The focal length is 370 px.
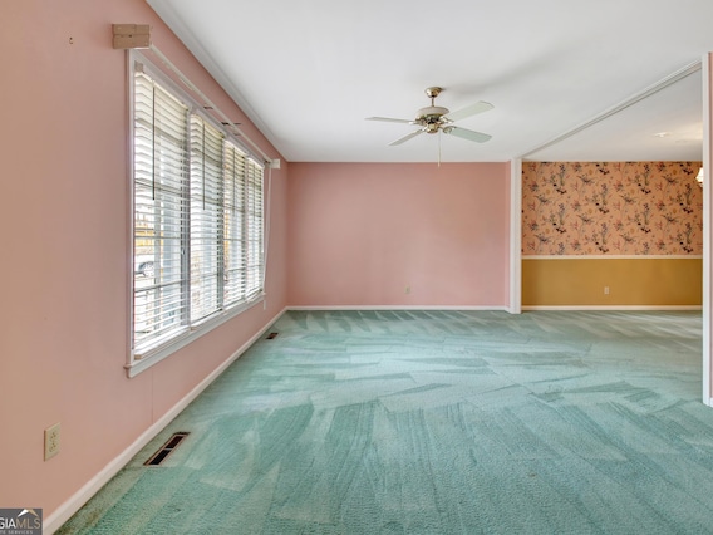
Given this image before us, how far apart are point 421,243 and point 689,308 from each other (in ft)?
15.8

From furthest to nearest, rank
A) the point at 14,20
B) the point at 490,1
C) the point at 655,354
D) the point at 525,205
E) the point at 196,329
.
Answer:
the point at 525,205, the point at 655,354, the point at 196,329, the point at 490,1, the point at 14,20

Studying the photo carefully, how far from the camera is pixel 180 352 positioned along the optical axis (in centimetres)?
248

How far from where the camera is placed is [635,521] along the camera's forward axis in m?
1.44

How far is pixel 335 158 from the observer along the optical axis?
6.07 m

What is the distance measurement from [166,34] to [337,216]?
4123mm

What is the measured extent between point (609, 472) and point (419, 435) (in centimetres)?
94

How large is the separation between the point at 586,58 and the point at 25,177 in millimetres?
3451

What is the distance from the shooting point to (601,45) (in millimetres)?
2552

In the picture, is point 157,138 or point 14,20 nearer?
point 14,20

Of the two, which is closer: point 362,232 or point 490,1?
point 490,1

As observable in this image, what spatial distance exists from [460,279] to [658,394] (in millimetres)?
3722

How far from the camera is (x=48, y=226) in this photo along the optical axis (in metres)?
1.40

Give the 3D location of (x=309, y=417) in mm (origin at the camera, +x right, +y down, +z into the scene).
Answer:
(-302, 966, 2378)

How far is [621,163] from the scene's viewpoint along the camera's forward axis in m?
6.19

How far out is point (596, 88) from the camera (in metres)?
3.26

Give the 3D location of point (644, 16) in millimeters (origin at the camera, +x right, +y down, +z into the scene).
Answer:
(1773, -1540, 2227)

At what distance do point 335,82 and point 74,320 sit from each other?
8.62 ft

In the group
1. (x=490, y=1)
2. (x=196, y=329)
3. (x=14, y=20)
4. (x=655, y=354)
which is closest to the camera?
(x=14, y=20)

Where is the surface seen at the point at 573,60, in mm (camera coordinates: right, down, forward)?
(1650, -1572, 2769)

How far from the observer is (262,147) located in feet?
15.5

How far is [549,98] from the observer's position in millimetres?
3484
